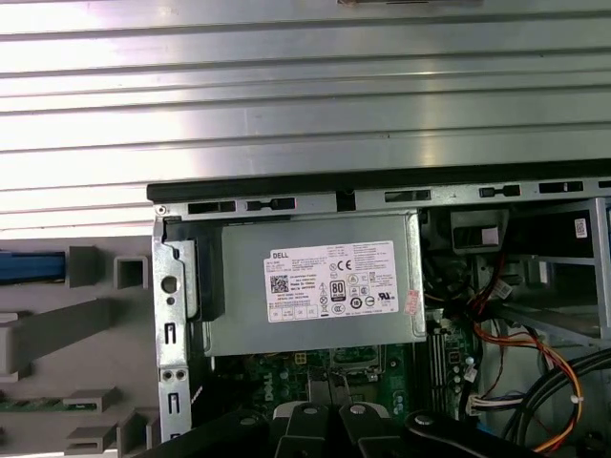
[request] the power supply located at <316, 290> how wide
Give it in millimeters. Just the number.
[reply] 75
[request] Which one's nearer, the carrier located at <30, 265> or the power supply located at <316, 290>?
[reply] power supply
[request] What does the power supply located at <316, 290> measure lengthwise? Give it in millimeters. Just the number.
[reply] 116
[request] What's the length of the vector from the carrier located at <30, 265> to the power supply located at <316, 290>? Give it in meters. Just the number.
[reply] 0.232
